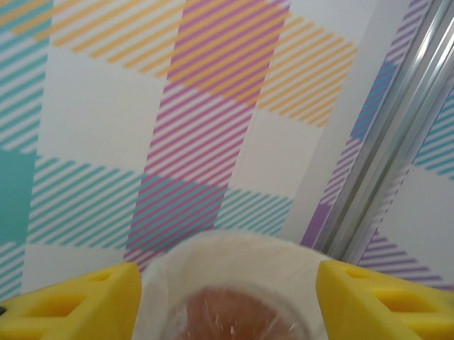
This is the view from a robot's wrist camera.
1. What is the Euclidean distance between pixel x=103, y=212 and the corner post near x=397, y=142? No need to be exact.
~32 centimeters
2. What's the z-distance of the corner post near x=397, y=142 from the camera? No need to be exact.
~30 centimeters
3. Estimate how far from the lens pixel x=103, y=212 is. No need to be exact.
~26 centimeters
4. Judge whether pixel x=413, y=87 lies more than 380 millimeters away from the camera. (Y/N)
N
